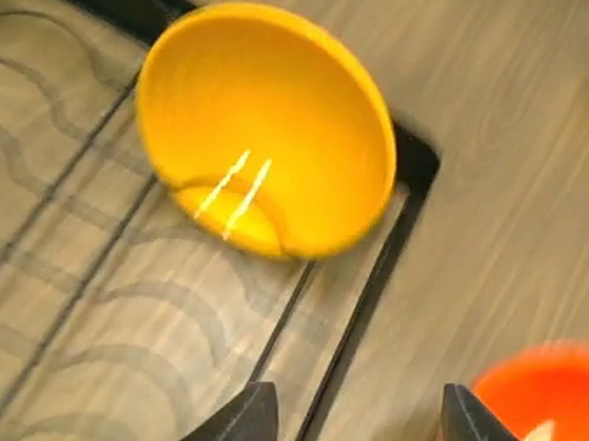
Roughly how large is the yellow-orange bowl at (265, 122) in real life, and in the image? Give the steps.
Real size ≈ 12.3 cm
Edge pixels: (166, 30), (367, 231)
Size in the image = √((367 − 166)² + (231 − 30)²) = 284 px
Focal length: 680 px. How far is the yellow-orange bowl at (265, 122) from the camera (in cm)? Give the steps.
Distance = focal length × real size / size in the image = 680 × 12.3 / 284 = 29.5 cm
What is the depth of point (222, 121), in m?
0.326
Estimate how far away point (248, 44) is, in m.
0.292
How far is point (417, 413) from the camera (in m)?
0.366
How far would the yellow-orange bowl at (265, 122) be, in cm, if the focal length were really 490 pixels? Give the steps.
Distance = focal length × real size / size in the image = 490 × 12.3 / 284 = 21.2 cm
